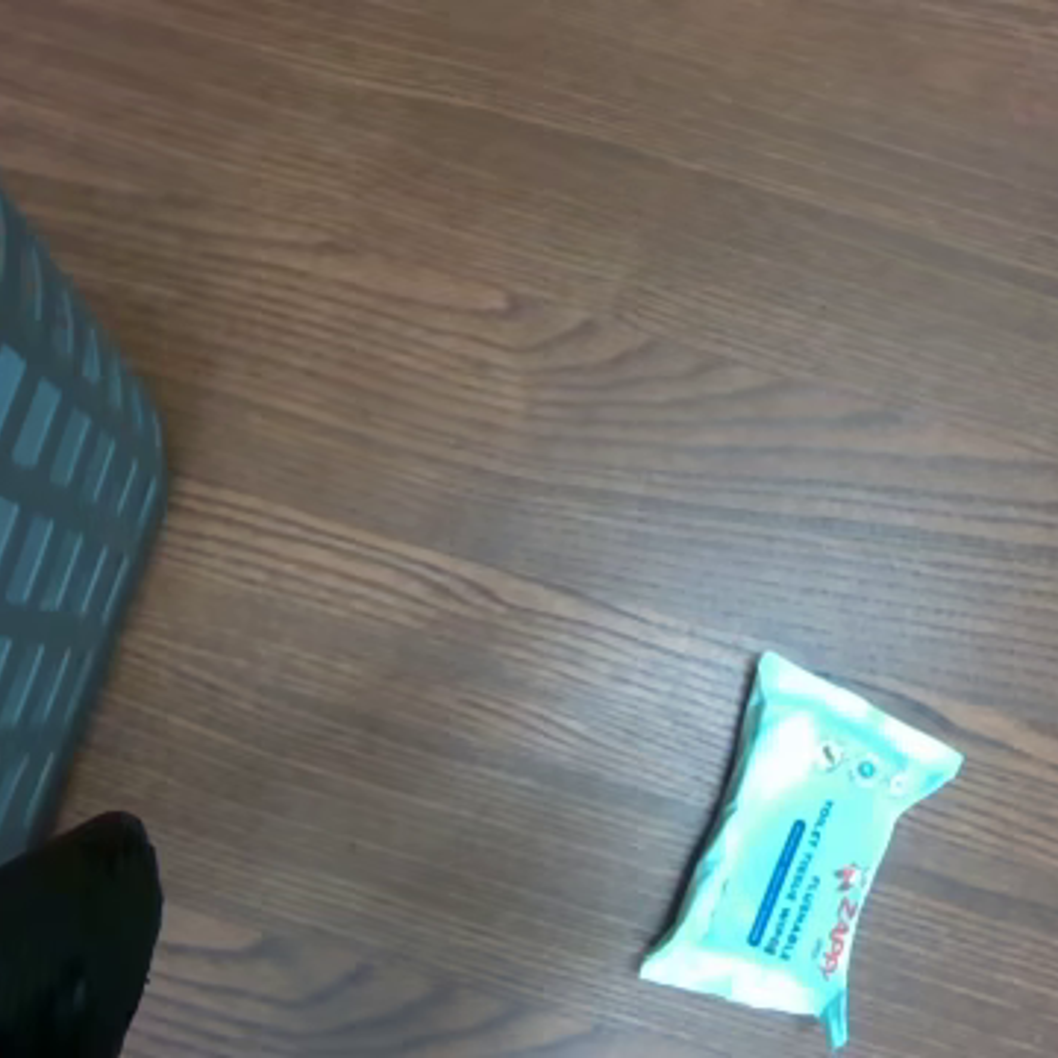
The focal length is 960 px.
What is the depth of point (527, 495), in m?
0.41
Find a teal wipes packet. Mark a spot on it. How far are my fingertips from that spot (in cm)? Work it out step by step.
Where the fingertips would meet: pixel (633, 870), depth ≈ 9.5 cm
Teal wipes packet: pixel (836, 765), depth ≈ 37.3 cm
Forward = object depth - fingertip depth = 37.3 - 9.5 = 27.8 cm
Right of the fingertips ≈ 7.6 cm
Down from the fingertips ≈ 5.7 cm
Total distance = sqrt(forward^2 + right^2 + down^2) = sqrt(27.8^2 + 7.6^2 + 5.7^2) = 29.4 cm
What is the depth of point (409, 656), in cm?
39.3
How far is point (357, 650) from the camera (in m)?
0.39
